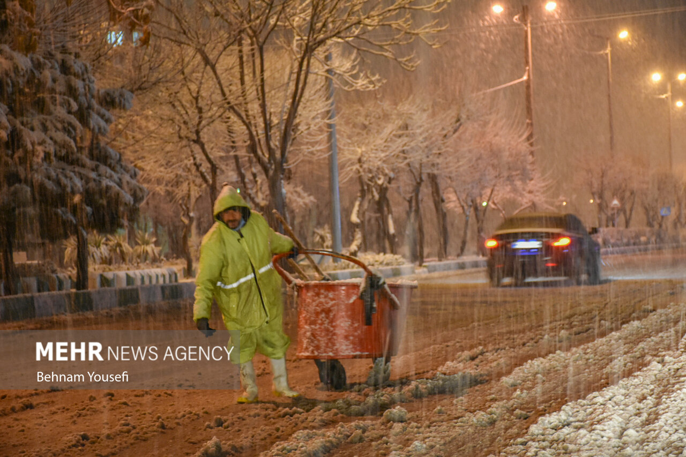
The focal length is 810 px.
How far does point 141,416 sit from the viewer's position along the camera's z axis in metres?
6.18

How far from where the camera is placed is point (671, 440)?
4691 millimetres

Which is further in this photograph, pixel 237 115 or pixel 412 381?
pixel 237 115

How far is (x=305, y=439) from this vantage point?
5105mm

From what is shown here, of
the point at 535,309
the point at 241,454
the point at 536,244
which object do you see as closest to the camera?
the point at 241,454

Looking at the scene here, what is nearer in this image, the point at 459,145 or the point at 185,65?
the point at 185,65

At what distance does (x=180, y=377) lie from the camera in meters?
8.13

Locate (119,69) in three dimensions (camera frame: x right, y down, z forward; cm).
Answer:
(-614, -437, 2222)

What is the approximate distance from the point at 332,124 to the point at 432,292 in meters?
5.47

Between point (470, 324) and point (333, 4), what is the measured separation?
10120 mm

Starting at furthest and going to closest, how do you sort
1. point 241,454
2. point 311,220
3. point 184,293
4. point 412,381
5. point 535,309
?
point 311,220 > point 184,293 > point 535,309 > point 412,381 > point 241,454

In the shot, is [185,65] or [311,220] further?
[311,220]

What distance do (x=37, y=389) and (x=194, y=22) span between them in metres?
14.1

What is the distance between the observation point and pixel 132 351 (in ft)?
36.5

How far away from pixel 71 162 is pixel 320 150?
850 inches

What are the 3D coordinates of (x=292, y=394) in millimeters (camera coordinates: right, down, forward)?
(-400, 1320, 6438)

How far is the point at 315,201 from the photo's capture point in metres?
49.8

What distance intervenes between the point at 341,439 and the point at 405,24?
14.0 meters

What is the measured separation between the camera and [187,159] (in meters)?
29.8

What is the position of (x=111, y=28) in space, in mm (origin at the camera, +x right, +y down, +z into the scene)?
(-5013, -4333, 17500)

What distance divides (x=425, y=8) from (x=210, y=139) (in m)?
14.6

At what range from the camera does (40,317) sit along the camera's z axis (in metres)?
14.6

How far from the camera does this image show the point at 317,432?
5258 mm
